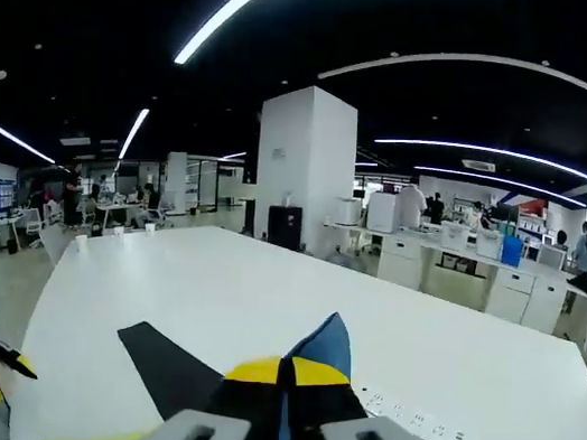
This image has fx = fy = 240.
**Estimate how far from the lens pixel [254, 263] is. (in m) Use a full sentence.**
The camera is separated from pixel [254, 263] by 1.001 metres.

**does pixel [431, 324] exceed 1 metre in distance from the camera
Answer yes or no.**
no

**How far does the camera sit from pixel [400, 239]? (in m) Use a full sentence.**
The camera sees pixel [400, 239] at a depth of 2.083 metres.

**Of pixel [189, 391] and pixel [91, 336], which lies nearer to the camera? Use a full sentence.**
Pixel [189, 391] and pixel [91, 336] differ in depth, and the closer of them is pixel [189, 391].

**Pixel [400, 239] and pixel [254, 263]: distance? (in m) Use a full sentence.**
The 3D distance between pixel [400, 239] and pixel [254, 263] comes to 1.606 metres.

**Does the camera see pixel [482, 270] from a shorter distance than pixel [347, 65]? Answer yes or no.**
no

